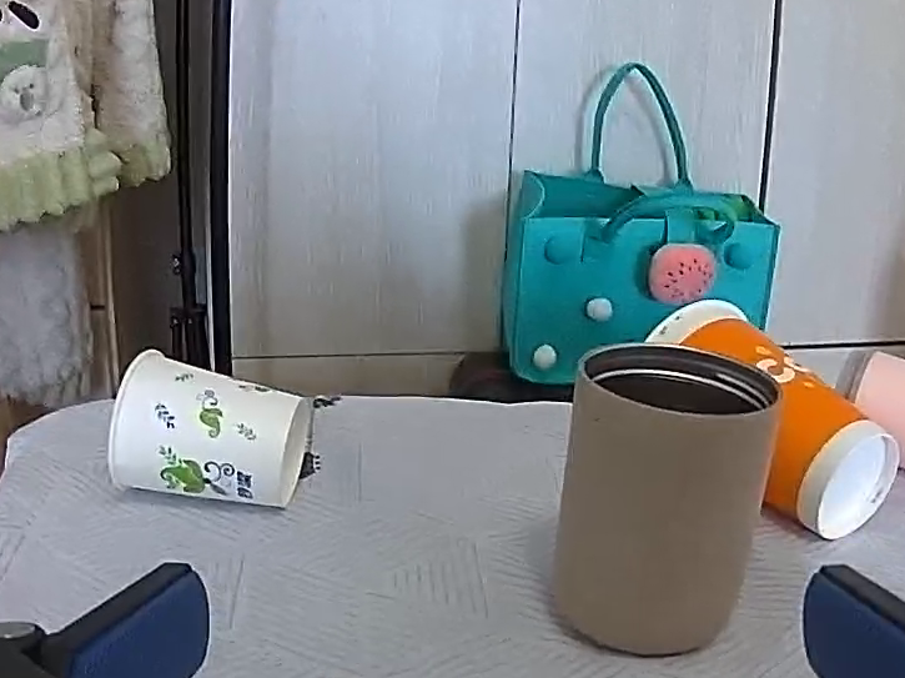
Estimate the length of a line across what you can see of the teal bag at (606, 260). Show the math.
Actual size ≈ 28.2 cm
Endpoints: (500, 346), (697, 188)
Size in pixels = √((697 − 500)² + (346 − 188)²) = 253 px
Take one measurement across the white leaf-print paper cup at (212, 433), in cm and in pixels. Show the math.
Actual size ≈ 5.8 cm
Endpoints: (202, 500), (222, 374)
Size in pixels = √((222 − 202)² + (500 − 374)²) = 128 px
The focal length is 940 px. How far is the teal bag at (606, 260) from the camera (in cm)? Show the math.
Distance = focal length × actual size / size in pixels = 940 × 28.2 / 253 = 104.8 cm
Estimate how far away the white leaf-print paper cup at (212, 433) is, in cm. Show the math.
Distance = focal length × actual size / size in pixels = 940 × 5.8 / 128 = 42.6 cm
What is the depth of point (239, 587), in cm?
36.4
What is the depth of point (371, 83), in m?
1.06
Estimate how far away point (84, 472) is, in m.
0.43
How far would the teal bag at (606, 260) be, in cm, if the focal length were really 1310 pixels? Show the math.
Distance = focal length × actual size / size in pixels = 1310 × 28.2 / 253 = 146.0 cm
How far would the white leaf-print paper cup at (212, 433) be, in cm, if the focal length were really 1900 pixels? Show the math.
Distance = focal length × actual size / size in pixels = 1900 × 5.8 / 128 = 86.1 cm
